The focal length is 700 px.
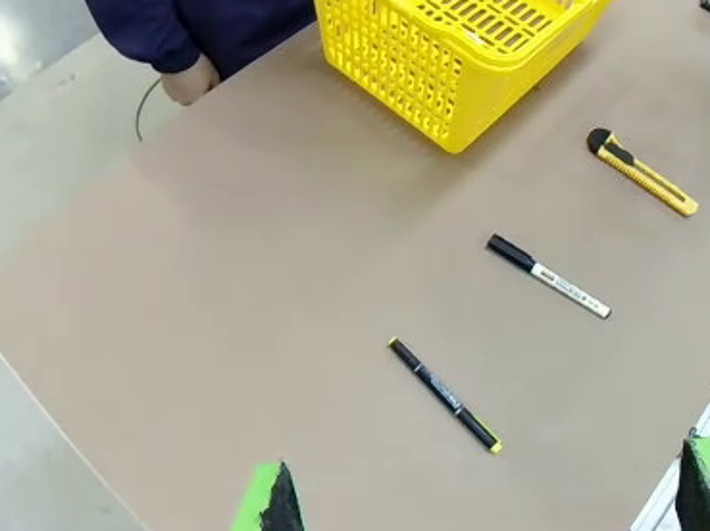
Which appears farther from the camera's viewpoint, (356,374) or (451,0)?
(451,0)

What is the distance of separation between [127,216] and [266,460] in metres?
0.270

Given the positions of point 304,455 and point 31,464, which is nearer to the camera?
point 304,455

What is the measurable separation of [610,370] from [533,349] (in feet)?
0.255

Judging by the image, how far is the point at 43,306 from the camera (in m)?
0.608

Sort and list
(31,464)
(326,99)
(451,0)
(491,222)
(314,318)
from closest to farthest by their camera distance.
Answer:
1. (314,318)
2. (491,222)
3. (326,99)
4. (451,0)
5. (31,464)

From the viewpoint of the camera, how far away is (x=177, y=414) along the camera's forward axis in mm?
574

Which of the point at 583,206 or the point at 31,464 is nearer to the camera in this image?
the point at 583,206

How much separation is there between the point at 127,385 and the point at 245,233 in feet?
0.586

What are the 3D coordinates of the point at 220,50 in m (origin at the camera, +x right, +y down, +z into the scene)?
(-0.174, -0.267, 0.841)

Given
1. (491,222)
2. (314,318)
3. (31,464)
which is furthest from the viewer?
(31,464)

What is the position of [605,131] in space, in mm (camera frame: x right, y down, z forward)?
(274, -149, 726)

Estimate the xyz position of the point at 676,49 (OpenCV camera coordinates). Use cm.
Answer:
(41.7, -28.6, 81.7)

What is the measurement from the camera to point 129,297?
617 millimetres

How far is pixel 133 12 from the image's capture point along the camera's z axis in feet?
2.431

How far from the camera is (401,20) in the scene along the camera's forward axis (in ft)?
1.862

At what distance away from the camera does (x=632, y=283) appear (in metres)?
0.657

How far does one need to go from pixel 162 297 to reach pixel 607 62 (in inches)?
22.86

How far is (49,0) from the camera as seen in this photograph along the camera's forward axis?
1.992m

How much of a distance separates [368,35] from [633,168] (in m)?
0.322

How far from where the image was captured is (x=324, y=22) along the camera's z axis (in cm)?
66.8

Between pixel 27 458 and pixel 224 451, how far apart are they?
42.40 inches

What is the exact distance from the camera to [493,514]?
0.552 metres
